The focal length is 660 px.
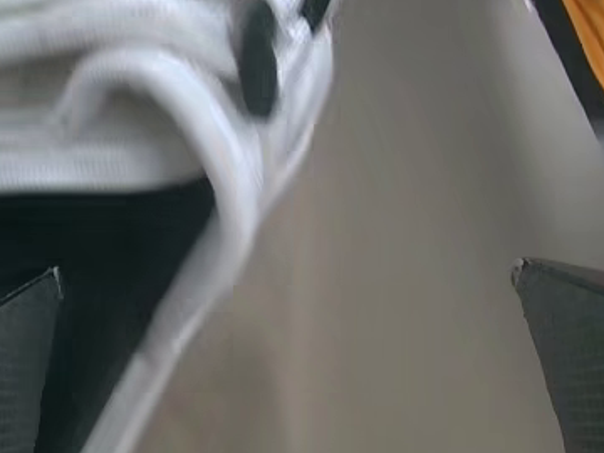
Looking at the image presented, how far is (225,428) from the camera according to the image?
0.132 meters

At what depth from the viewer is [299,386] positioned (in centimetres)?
14.4

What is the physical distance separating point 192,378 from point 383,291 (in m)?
0.057

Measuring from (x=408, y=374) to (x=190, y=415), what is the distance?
5.3 centimetres

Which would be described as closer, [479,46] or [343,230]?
[343,230]

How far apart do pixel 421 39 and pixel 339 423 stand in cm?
16.7

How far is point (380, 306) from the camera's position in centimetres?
16.6

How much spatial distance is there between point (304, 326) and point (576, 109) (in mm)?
148

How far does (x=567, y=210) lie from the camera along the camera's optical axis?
21.3cm

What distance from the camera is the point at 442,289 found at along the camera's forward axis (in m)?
0.176

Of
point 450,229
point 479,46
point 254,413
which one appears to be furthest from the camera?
point 479,46

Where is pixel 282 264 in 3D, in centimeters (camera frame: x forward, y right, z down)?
(16.6, -0.5, 0.9)

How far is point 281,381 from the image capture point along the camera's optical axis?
14.4 cm

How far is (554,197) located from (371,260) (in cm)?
7.5

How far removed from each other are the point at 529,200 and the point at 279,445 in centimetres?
12.0

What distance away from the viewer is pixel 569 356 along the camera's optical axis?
90 mm

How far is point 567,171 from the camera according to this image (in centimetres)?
22.5

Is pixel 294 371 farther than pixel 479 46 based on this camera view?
No

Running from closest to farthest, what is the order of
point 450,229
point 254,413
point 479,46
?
1. point 254,413
2. point 450,229
3. point 479,46

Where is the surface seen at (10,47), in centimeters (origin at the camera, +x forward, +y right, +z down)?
(9.6, -4.3, -2.7)

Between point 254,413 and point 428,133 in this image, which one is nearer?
point 254,413

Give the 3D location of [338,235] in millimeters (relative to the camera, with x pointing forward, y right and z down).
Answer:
(178, 9, 2)

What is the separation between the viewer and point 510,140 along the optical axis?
0.755 feet
